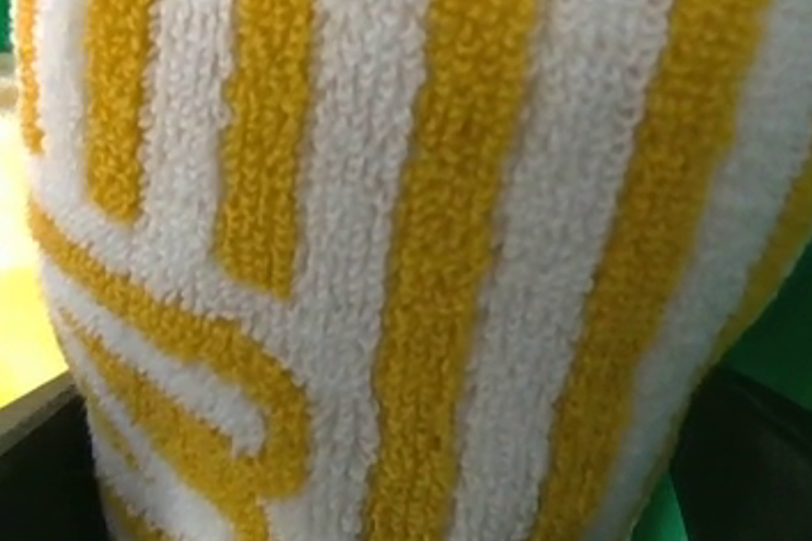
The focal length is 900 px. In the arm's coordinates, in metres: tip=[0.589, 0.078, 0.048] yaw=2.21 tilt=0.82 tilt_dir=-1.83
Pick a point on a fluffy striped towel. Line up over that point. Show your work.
Fluffy striped towel: pixel (454, 88)
Spot straight below the gripper: (398, 364)
Offset right in the picture ≈ 0.042 m
Offset up in the picture ≈ 0.051 m
Picture right, in the arm's axes = (cos(yaw), sin(yaw)) = (cos(2.21), sin(2.21)) = (-0.597, 0.803)
Picture up, in the arm's axes = (-sin(yaw), cos(yaw)) = (-0.803, -0.597)
Move = offset right * picture right + offset up * picture up = 0.042 * (-0.597, 0.803) + 0.051 * (-0.803, -0.597) = (-0.066, 0.003) m
Target = tip + move = (0.589, 0.078) + (-0.066, 0.003) = (0.523, 0.081) m
Distance to move = sqrt((-0.066)^2 + 0.003^2) = 0.066 m
Already lined up (within 0.02 m)? 0.066 >= 0.02, so no
